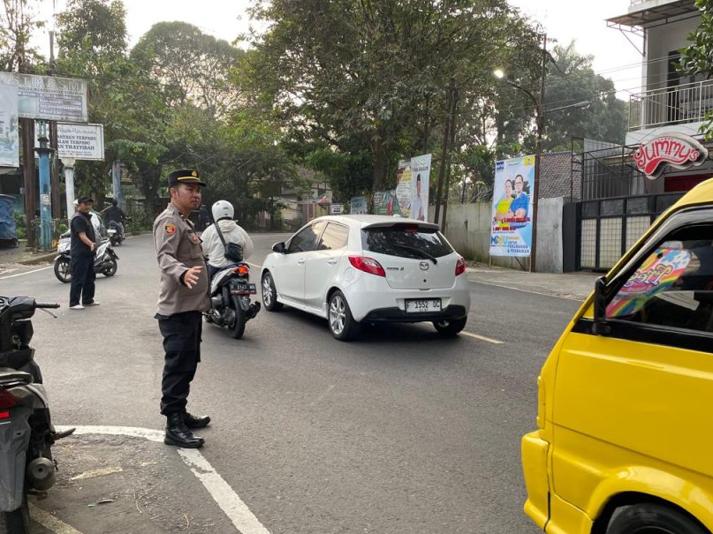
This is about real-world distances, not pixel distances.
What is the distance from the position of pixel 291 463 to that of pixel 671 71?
63.4ft

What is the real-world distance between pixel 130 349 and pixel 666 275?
6.46 meters

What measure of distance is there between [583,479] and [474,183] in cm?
3042

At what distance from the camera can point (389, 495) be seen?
3.78 metres

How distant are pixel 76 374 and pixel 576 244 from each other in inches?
591

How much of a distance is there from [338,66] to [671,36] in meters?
10.0

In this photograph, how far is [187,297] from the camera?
4.60 metres

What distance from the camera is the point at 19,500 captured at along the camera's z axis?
10.4ft

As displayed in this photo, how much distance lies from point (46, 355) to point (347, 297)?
3.43 m

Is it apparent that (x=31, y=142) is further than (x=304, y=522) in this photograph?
Yes

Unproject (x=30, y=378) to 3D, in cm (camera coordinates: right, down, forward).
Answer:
(-171, 59, 350)

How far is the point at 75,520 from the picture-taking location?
3.54 metres

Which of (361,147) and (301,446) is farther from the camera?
(361,147)

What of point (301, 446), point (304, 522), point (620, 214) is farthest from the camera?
point (620, 214)

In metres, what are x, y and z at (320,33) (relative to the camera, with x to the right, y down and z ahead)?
(-1.19, -7.66, 22.14)

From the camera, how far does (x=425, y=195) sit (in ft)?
69.3

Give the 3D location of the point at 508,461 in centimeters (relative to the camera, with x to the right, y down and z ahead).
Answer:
(100, 127, 432)

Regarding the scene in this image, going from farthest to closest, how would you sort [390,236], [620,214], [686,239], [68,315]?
[620,214]
[68,315]
[390,236]
[686,239]

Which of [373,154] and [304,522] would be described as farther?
[373,154]

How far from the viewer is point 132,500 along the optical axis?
3.76 metres

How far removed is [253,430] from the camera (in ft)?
16.1

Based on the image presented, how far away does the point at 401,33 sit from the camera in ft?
69.6

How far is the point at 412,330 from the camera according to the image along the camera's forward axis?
29.1ft
